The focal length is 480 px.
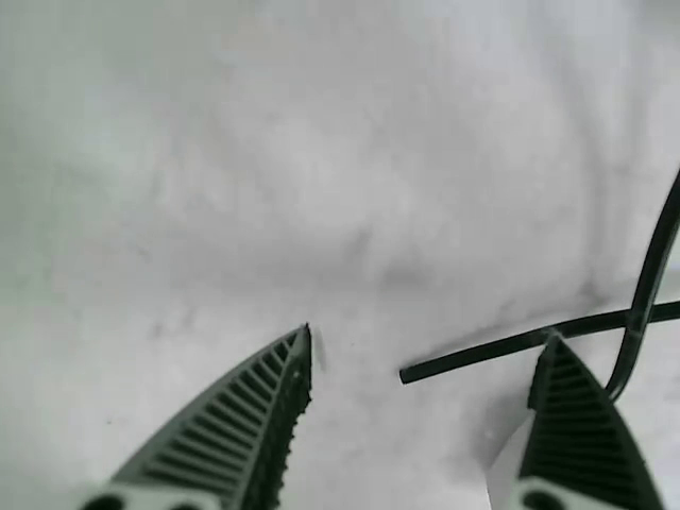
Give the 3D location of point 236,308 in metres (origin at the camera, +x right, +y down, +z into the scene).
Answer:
(-0.036, 0.018, 0.166)

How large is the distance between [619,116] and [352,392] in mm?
125

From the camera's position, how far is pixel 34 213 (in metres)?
0.154

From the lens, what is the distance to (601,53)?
0.416ft

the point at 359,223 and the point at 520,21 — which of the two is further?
the point at 359,223

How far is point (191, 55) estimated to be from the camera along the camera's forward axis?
0.432 feet

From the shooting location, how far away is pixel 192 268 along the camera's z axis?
0.526 feet

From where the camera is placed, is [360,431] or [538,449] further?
[360,431]

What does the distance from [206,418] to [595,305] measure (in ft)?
0.424

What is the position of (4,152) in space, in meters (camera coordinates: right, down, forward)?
(-0.102, -0.031, 0.146)

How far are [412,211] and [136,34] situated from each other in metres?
0.092

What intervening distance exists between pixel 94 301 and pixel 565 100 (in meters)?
0.162

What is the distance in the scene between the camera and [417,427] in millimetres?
186

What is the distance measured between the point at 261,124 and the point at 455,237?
68 millimetres

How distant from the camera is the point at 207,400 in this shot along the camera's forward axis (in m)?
0.097

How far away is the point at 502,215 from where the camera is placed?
147 millimetres

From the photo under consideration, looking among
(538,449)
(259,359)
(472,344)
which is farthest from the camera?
(472,344)

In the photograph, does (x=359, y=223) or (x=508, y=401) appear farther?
(x=508, y=401)

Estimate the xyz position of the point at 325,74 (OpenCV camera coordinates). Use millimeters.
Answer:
(-4, -50, 132)

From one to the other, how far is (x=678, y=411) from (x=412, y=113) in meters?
0.149

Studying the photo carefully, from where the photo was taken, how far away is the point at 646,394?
0.174 meters

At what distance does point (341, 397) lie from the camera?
0.181 m

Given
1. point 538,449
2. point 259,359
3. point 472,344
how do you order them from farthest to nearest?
point 472,344
point 259,359
point 538,449
